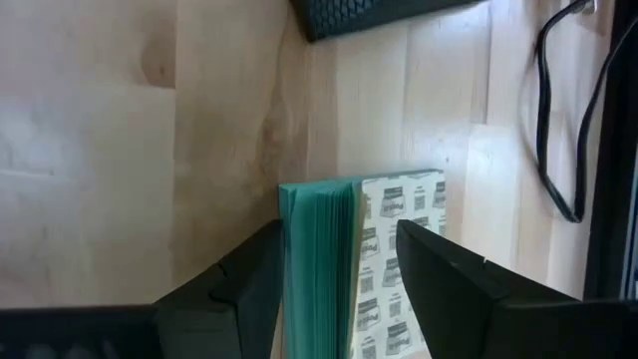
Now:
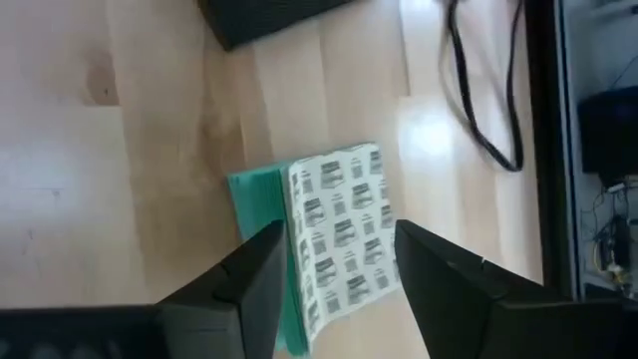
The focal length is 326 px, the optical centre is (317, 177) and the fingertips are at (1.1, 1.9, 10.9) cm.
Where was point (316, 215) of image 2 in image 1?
[369, 247]
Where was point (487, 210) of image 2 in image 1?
[539, 259]
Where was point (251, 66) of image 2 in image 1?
[331, 65]
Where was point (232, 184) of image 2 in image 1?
[286, 199]
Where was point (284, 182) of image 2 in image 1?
[343, 204]
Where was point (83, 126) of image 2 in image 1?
[128, 109]
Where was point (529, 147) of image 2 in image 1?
[590, 198]
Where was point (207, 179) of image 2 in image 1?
[262, 193]
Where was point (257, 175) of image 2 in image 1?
[315, 190]
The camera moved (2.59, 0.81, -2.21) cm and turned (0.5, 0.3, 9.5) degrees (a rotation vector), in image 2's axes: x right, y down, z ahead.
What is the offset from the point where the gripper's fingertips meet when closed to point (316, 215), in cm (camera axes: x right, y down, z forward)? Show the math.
Match in image 1: (369, 247)
Lens distortion: small
With the camera's turn undone = (369, 247) rotated by (-0.5, -0.3, -9.5) degrees = (378, 240)
Parallax in x = 378 − 316 = 62 px
Pixels from centre = 378 − 317 = 61 px
Depth = (focal length × move right − pixels from centre × move ahead) / parallax = (326 × 2.59 − 61 × (-2.21)) / 62 = (844.34 − (-134.81)) / 62 = 979.15 / 62 = 15.8 cm
Right of the camera = (x − centre x) × depth / focal length = (316 − 317) × 15.8 / 326 = 0.0 cm
Down from the camera = (y − centre y) × depth / focal length = (215 − 177) × 15.8 / 326 = 1.8 cm
Offset = (right, down, depth) − fingertips = (0.0, 1.8, 15.8) − (1.1, 1.9, 10.9) = (-1.1, -0.1, 4.9) cm
Between the fingers? no
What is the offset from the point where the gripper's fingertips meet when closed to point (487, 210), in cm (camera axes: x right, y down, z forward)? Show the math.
Match in image 1: (539, 259)
Lens distortion: small
With the camera's turn undone = (539, 259) rotated by (-0.5, -0.3, -9.5) degrees = (548, 224)
Parallax in x = 548 − 487 = 61 px
Pixels from centre = 548 − 317 = 231 px
Depth = (focal length × move right − pixels from centre × move ahead) / parallax = (326 × 2.59 − 231 × (-2.21)) / 61 = (844.34 − (-510.51)) / 61 = 1354.85 / 61 = 22.2 cm
Right of the camera = (x − centre x) × depth / focal length = (487 − 317) × 22.2 / 326 = 11.6 cm
Down from the camera = (y − centre y) × depth / focal length = (210 − 177) × 22.2 / 326 = 2.2 cm
Offset = (right, down, depth) − fingertips = (11.6, 2.2, 22.2) − (1.1, 1.9, 10.9) = (10.5, 0.3, 11.3) cm
Between the fingers? no
